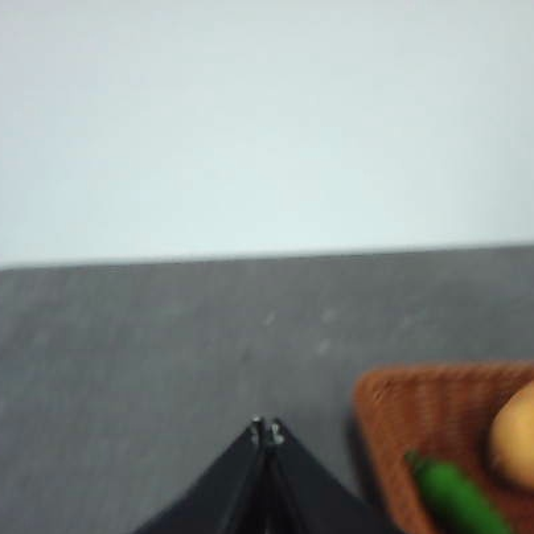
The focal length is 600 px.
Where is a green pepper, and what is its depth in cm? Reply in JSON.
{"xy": [451, 496], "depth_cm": 34.1}
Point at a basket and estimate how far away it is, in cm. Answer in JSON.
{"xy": [436, 410], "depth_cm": 42.7}
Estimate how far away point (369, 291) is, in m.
0.686
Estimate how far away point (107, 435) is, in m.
0.456
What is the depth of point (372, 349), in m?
0.568
